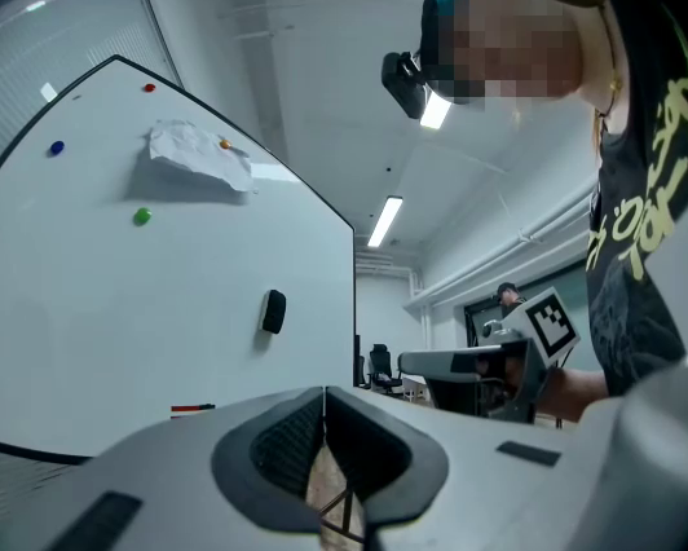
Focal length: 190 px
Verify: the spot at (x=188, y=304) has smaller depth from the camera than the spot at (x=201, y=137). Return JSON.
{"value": true}
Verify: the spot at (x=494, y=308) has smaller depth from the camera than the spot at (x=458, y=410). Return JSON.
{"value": false}
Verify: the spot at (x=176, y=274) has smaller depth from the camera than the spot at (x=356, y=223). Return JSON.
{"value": true}
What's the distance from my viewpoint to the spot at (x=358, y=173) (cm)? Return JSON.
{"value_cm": 284}
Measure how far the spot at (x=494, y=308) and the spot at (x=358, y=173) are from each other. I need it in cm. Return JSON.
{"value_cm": 313}
